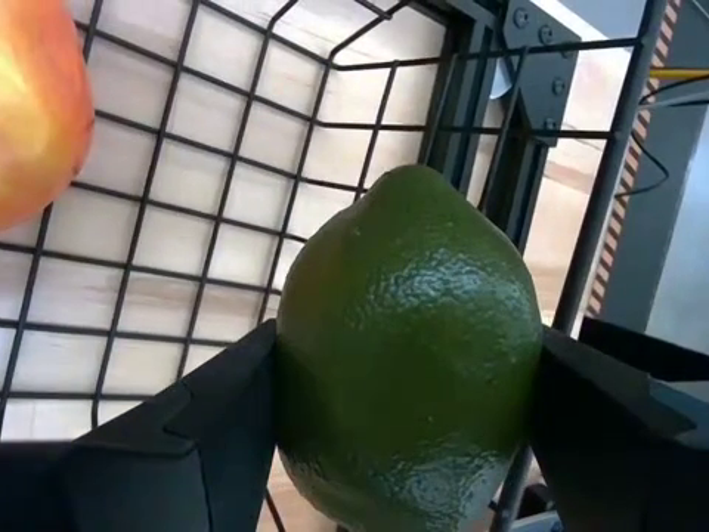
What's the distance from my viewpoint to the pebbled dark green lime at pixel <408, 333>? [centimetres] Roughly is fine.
8 centimetres or so.
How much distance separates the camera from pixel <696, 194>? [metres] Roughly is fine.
Pixel <696, 194> sits about 2.19 metres away.
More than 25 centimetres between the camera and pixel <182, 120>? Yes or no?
No.
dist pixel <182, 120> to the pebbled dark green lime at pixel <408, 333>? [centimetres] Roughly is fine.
About 14 centimetres.
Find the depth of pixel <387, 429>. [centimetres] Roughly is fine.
Maybe 8 centimetres.
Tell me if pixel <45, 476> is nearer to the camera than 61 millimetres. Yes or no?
Yes.
